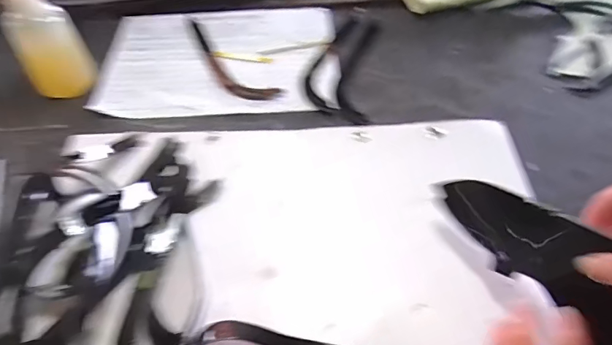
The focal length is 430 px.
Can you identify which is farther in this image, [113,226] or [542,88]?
[542,88]

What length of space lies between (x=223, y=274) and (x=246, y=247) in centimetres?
3.2

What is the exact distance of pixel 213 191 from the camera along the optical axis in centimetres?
41.2

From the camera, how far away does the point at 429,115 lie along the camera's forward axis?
48.6cm

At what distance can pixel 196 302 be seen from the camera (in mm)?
346

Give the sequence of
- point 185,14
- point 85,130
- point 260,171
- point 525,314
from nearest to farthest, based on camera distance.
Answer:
point 525,314 → point 260,171 → point 85,130 → point 185,14

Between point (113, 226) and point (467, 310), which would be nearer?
point (467, 310)

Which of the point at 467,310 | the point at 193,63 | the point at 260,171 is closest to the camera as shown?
the point at 467,310

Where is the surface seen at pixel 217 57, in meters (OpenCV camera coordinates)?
(-0.117, -0.151, 0.566)

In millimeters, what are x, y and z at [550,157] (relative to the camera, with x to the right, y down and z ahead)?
(246, -15, 432)

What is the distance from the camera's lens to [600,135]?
444mm

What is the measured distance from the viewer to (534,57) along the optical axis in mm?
525

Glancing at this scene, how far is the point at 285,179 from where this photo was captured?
431 mm

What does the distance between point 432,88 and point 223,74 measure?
0.26 meters

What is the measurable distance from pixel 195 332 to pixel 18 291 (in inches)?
6.25

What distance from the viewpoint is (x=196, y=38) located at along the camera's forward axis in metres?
0.59

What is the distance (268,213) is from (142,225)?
114 millimetres

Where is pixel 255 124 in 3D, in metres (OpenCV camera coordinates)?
(-0.057, -0.055, 0.493)

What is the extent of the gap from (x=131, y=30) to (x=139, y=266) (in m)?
0.38

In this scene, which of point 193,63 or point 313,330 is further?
point 193,63

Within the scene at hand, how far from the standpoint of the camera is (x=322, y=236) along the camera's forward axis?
1.288ft

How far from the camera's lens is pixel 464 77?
20.17 inches

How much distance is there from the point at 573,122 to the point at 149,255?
444 millimetres
